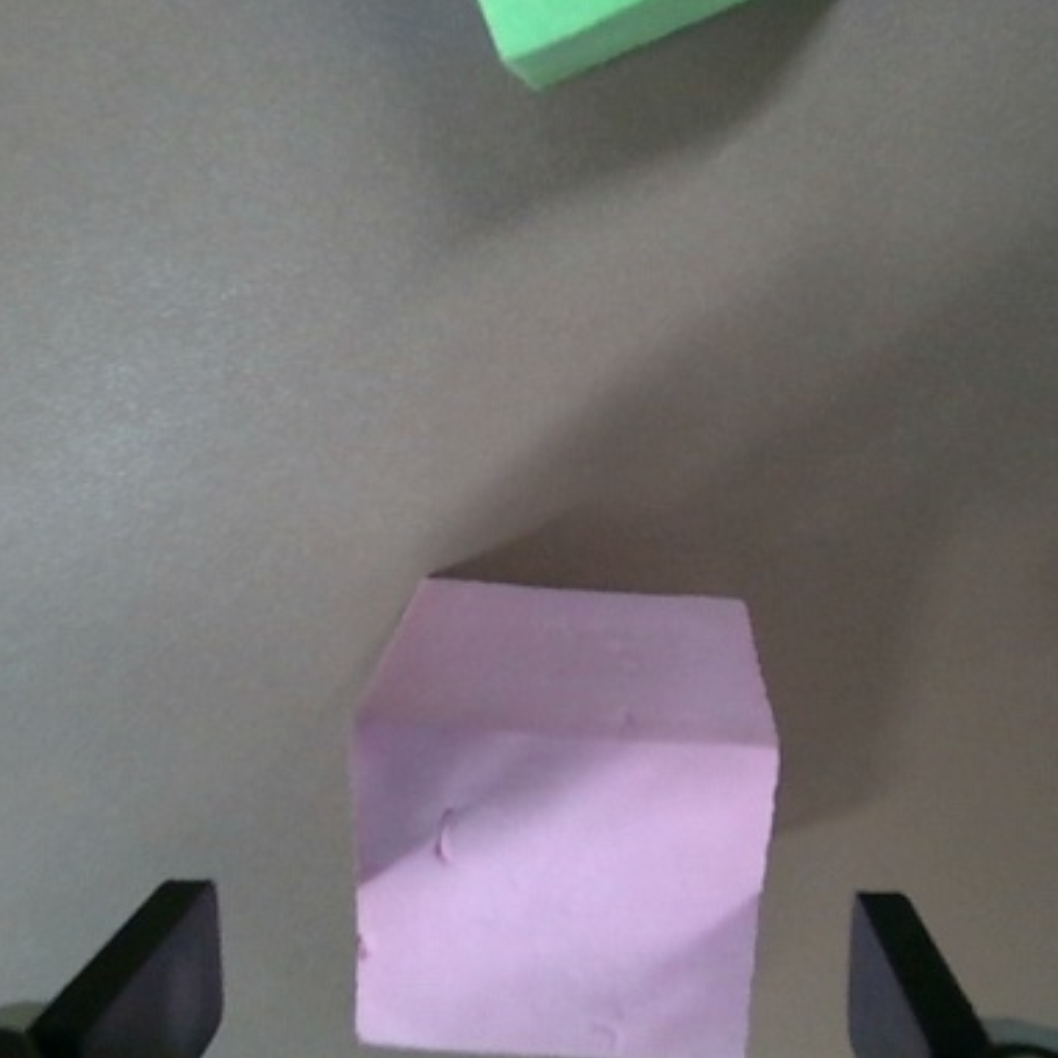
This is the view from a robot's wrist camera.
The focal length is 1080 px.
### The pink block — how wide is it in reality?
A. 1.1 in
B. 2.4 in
B. 2.4 in

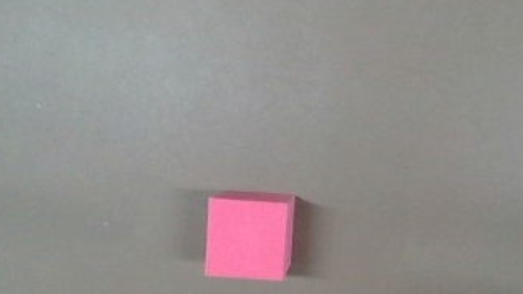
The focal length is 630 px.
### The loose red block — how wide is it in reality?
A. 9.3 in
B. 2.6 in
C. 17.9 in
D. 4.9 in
B. 2.6 in

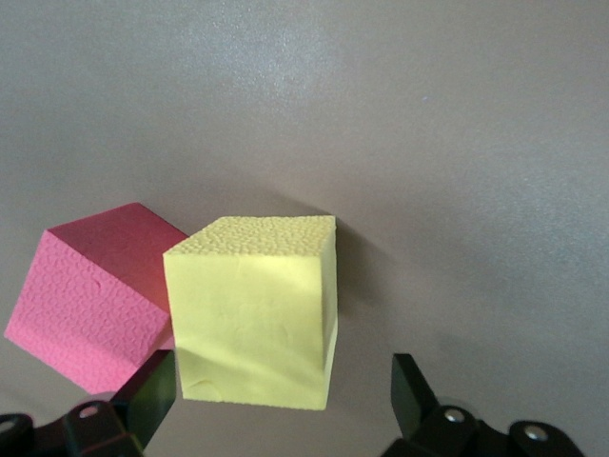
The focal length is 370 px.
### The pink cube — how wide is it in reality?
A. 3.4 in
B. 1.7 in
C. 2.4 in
C. 2.4 in

